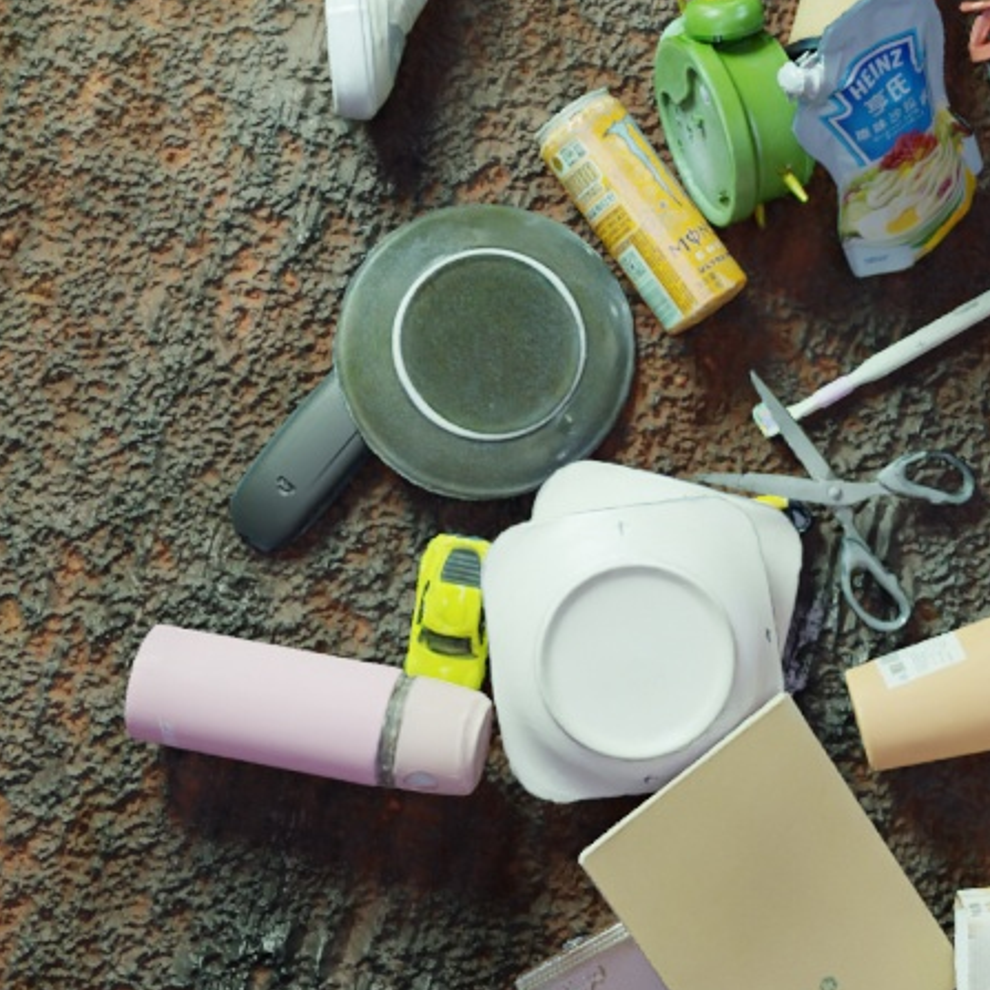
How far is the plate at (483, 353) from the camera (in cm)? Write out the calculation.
Opposite edges: (331, 353), (636, 353)
True span parallel to the image plane ≈ 18.0 cm
Span in pixels = 636 - 331 = 305 px
Focal length ≈ 2030 px
Depth = focal length · true span / span in pixels = 2030 · 18.0 / 305 = 119.8 cm
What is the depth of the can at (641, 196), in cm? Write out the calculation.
Opposite edges: (564, 107), (712, 313)
True span parallel to the image plane ≈ 15.1 cm
Span in pixels = √((712 - 564)² + (313 - 107)²) = 254 px
Depth = focal length · true span / span in pixels = 2030 · 15.1 / 254 = 120.7 cm
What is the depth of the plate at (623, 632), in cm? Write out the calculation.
Opposite edges: (594, 462), (594, 801)
True span parallel to the image plane ≈ 19.0 cm
Span in pixels = 801 - 462 = 339 px
Depth = focal length · true span / span in pixels = 2030 · 19.0 / 339 = 113.8 cm
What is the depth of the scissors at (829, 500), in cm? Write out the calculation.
Opposite edges: (751, 375), (975, 490)
True span parallel to the image plane ≈ 14.8 cm
Span in pixels = √((975 - 751)² + (490 - 375)²) = 252 px
Depth = focal length · true span / span in pixels = 2030 · 14.8 / 252 = 119.2 cm
